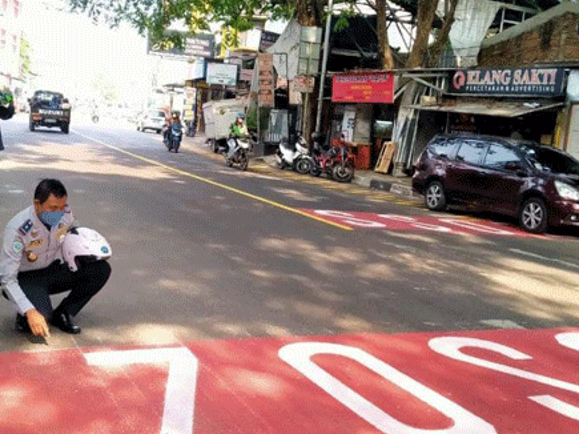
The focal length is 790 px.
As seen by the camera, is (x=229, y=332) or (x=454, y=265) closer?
(x=229, y=332)

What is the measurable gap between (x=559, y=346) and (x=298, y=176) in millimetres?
17887

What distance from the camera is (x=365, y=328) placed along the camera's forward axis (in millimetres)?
6325

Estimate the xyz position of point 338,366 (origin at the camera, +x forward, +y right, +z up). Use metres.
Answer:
(5.25, 0.33, -1.00)

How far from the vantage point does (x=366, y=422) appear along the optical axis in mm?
4303

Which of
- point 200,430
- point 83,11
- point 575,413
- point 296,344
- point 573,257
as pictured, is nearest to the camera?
point 200,430

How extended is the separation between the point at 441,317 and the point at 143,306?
256cm

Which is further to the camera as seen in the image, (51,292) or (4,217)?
(4,217)

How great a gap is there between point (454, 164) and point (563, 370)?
424 inches

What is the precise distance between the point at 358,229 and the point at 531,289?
378 centimetres

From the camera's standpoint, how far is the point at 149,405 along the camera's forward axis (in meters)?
4.29

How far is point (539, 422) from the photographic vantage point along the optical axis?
14.9 feet

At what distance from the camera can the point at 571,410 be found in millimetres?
4763

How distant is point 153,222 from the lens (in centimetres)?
1102

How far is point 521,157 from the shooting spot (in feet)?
48.3

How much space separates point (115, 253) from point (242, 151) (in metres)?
16.1

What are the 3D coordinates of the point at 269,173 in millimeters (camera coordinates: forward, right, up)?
(23997, -613, 1317)

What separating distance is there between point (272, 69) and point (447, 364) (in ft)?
92.5

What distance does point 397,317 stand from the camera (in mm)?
6751

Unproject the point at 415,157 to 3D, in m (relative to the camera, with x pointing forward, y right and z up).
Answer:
(25.16, 4.01, 1.88)

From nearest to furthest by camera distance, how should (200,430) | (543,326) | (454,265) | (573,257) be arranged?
(200,430), (543,326), (454,265), (573,257)

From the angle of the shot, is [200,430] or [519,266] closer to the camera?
[200,430]

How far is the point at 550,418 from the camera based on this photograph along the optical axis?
181 inches
